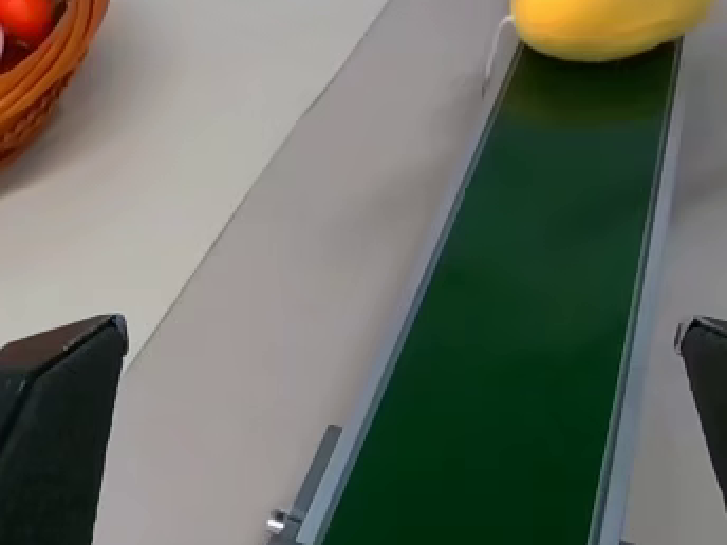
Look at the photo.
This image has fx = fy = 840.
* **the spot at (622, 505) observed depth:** 10.0 inches
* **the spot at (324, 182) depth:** 18.0 inches
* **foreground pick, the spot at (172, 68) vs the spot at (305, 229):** the spot at (305, 229)
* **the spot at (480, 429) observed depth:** 10.7 inches
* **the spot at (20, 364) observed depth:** 3.0 inches
